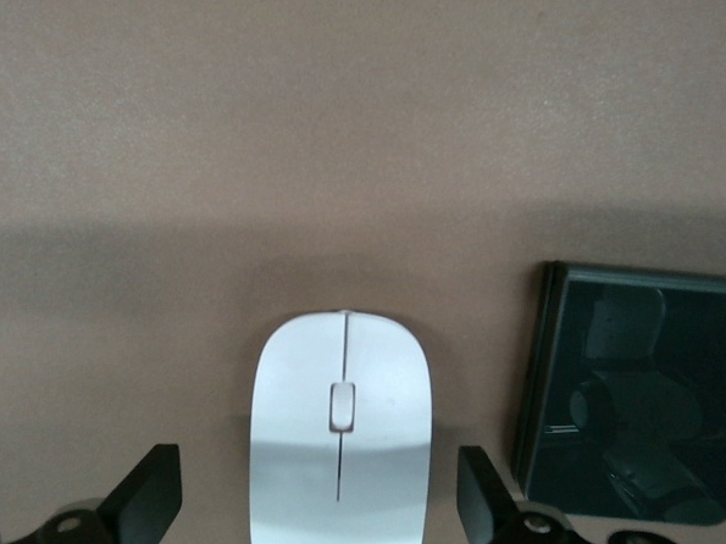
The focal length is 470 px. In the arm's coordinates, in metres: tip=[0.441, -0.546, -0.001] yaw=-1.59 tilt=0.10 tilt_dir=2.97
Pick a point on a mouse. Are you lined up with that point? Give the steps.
Mouse: pixel (341, 445)
Spot straight below the gripper: (319, 476)
Offset right in the image ≈ 0.009 m
Offset up in the image ≈ 0.020 m
Image right, in the arm's axes = (cos(yaw), sin(yaw)) = (cos(-1.59), sin(-1.59)) = (-0.019, -1.000)
Image up, in the arm's axes = (-sin(yaw), cos(yaw)) = (1.000, -0.019)
Move = offset right × image right + offset up × image up = 0.009 × (-0.019, -1.000) + 0.020 × (1.000, -0.019) = (0.020, -0.009) m
Target = tip + move = (0.441, -0.546) + (0.020, -0.009) = (0.461, -0.555) m
Distance to move = √(0.020² + (-0.009)²) = 0.022 m
Lined up (within 0.02 m)? 0.022 ≥ 0.02, so no
